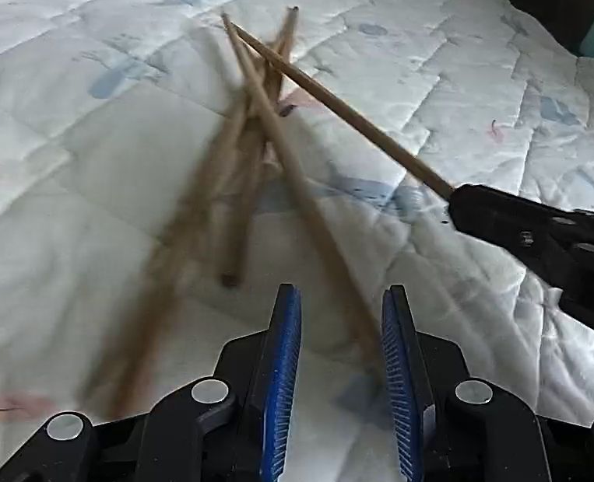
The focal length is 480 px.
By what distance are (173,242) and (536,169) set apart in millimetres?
216

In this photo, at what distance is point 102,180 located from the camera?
18.0cm

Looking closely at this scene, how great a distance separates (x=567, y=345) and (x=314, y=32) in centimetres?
25.1

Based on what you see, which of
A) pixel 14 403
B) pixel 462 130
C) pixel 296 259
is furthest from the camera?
pixel 462 130

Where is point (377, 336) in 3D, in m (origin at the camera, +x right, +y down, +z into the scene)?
(0.028, 0.034, 0.167)

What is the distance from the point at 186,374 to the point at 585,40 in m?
0.60

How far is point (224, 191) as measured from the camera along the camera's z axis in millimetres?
192

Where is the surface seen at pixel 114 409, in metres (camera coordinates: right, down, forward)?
(-0.054, 0.050, 0.128)

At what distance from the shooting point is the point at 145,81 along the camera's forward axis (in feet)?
0.74

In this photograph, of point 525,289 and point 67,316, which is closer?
point 67,316

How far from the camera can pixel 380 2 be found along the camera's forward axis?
37.8 cm

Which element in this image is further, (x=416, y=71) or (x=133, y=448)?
(x=416, y=71)

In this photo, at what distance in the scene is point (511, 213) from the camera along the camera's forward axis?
152mm

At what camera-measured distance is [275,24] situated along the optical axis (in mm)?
297

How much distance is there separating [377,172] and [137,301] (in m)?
0.13

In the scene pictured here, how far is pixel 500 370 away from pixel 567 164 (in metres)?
0.18

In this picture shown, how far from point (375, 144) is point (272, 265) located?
0.10 meters

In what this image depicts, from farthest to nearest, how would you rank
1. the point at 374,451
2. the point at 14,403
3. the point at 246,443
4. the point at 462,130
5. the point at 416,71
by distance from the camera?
the point at 416,71
the point at 462,130
the point at 374,451
the point at 14,403
the point at 246,443

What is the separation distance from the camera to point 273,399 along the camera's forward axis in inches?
3.24

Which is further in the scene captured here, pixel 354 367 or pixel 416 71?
pixel 416 71

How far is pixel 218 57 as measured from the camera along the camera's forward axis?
255 mm

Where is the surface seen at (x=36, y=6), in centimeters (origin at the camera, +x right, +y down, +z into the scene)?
(-17.1, -14.1, 24.6)

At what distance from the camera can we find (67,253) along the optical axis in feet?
0.51
